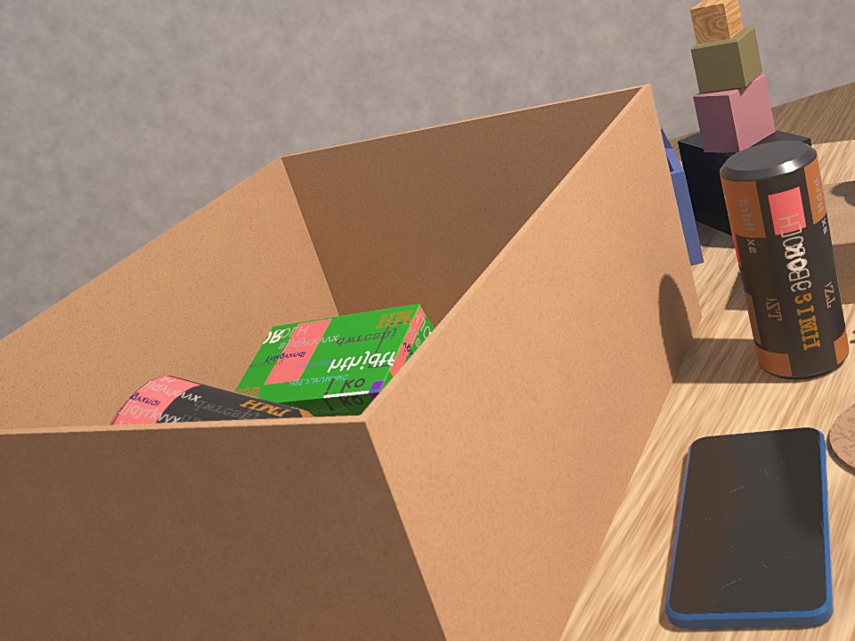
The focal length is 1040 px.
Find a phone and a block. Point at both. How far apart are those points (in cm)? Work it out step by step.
Phone: at (753, 533), depth ≈ 49.5 cm
Block: at (716, 20), depth ≈ 77.8 cm
Offset in the image plane ≈ 33.1 cm
Depth offset = 77.8 − 49.5 = 28.3 cm
Total distance = √(offset in the image plane² + depth offset²) = √(33.1² + 28.3²) = 43.5 cm
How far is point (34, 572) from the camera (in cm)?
49.2
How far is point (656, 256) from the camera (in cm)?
65.3
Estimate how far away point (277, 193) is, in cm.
80.6
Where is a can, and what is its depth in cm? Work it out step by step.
Location: (785, 258)
Edge pixels: (765, 144), (804, 378)
Span in pixels = √((804 − 765)² + (378 − 144)²) = 237 px
Physical span ≈ 13.9 cm
Distance from the camera = focal length × physical span / span in pixels = 1040 × 13.9 / 237 = 61.0 cm
